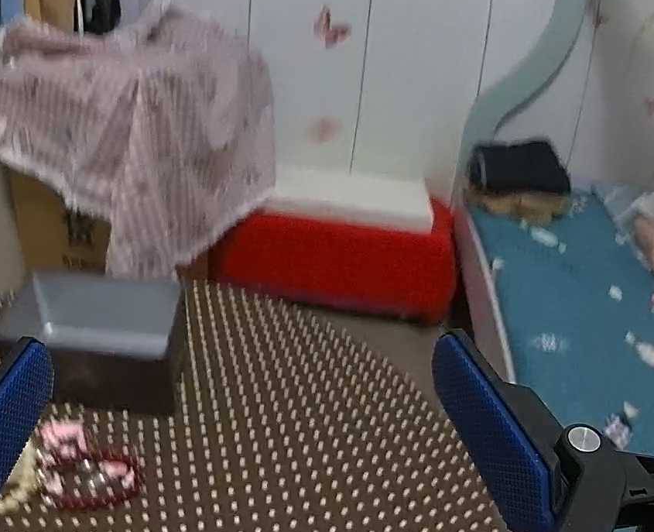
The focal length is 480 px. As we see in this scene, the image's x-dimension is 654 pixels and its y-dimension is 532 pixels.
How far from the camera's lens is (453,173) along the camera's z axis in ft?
5.469

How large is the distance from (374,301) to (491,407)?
4.793ft

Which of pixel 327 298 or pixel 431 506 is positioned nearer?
pixel 431 506

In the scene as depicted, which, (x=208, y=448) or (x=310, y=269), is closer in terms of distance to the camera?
(x=208, y=448)

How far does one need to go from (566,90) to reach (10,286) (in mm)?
1873

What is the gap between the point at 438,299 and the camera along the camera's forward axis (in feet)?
4.965

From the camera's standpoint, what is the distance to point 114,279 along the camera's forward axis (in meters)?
0.384

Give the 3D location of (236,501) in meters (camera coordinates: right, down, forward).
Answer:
(-0.055, 0.163, 0.297)

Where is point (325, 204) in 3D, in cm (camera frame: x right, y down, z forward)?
(-0.4, -18.3, 143.9)

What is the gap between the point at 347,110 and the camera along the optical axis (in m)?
1.583

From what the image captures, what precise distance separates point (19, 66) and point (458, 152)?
1.400 metres

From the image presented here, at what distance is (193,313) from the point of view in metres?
0.465

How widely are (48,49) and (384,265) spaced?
1139mm

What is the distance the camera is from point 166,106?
93.9 centimetres

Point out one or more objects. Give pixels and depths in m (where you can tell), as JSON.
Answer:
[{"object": "pink cloth", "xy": [138, 113], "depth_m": 0.858}, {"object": "red bracelet", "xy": [91, 481]}, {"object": "blue sheet", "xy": [633, 353], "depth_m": 0.903}, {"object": "box", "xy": [95, 341], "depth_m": 0.314}]

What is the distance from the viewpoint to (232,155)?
1289mm

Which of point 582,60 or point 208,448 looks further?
point 582,60

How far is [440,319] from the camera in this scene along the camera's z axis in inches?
61.94
